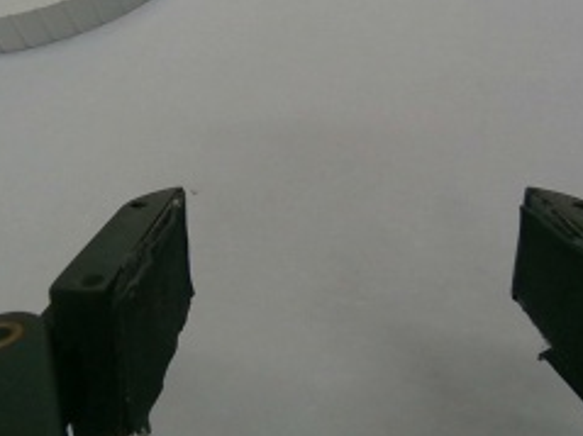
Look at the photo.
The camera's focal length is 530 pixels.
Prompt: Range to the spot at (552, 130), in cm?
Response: Looks like 16.4cm.

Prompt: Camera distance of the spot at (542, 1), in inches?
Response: 7.8in.

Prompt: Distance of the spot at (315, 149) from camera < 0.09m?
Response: no

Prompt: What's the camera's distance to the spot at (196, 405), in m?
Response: The camera is 0.131m from the spot at (196, 405).

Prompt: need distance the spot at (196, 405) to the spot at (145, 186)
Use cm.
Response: About 7.0cm apart.

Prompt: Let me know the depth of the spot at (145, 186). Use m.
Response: 0.168m, roughly.

